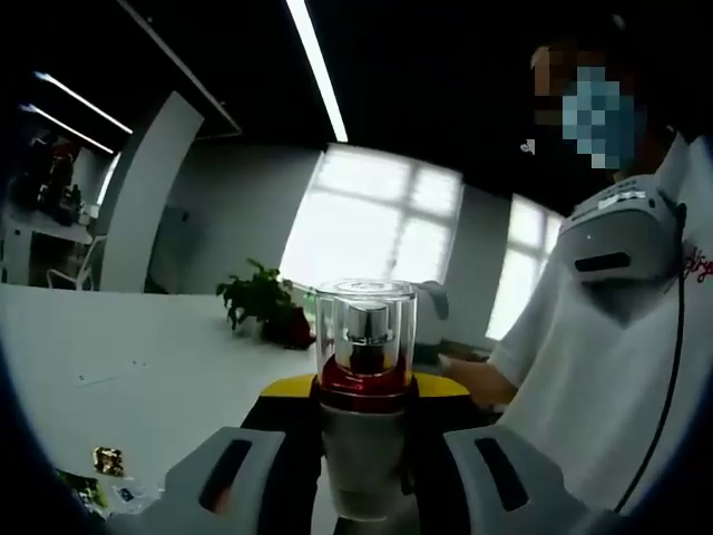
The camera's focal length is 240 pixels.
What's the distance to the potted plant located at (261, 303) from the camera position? 96 centimetres or so.
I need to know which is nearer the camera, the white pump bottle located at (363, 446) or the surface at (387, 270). The white pump bottle located at (363, 446) is in front.
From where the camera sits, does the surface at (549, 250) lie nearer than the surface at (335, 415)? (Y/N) N
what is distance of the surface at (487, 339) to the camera 233 centimetres.
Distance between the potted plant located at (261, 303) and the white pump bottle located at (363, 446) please That's roughly 98 centimetres.
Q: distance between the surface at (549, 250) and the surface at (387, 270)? Somewhere around 219 centimetres.
